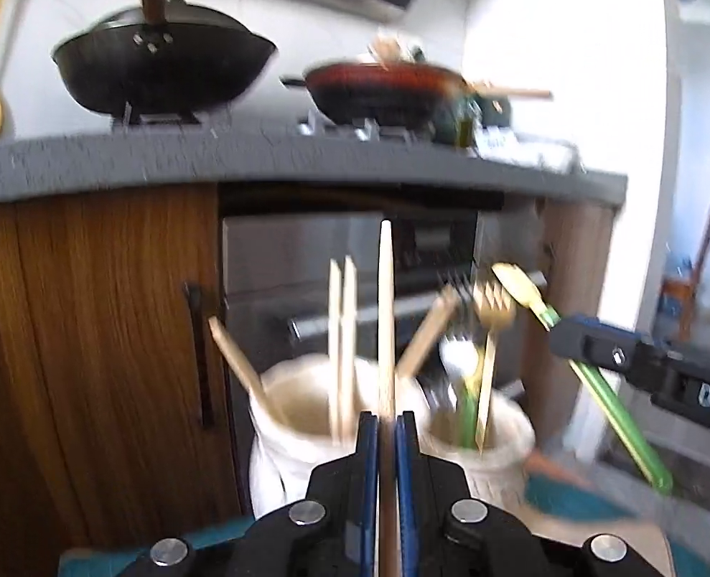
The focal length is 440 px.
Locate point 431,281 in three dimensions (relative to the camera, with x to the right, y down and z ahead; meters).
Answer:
(0.106, -0.010, 0.604)

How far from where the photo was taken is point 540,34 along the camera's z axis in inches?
42.47

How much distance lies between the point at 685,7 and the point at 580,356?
4138 millimetres

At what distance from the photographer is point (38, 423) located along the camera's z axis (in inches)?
12.29

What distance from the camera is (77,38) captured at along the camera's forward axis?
0.42 meters

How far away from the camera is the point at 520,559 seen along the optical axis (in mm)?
62

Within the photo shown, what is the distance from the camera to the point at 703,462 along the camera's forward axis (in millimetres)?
1081

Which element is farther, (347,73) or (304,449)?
(347,73)

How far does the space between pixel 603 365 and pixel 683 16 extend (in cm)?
410.3

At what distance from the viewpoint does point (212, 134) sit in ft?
1.11

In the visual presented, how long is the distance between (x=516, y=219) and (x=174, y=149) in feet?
1.86

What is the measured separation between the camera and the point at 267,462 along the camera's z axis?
19.3 centimetres

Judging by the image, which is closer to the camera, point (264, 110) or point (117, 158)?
point (117, 158)

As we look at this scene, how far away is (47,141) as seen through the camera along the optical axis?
254mm

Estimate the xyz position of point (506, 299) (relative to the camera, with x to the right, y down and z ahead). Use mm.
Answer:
(108, 7, 303)

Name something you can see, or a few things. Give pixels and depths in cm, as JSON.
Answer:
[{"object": "grey countertop", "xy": [244, 151], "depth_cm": 36.1}, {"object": "wooden chopstick", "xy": [386, 308], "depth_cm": 15.2}, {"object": "patterned mat", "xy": [568, 495], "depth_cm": 33.1}, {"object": "black wok", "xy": [166, 58], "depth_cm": 46.8}, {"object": "red pan", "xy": [388, 87], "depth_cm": 72.6}]

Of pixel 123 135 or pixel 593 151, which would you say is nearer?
pixel 123 135

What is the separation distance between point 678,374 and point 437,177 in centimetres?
43.7
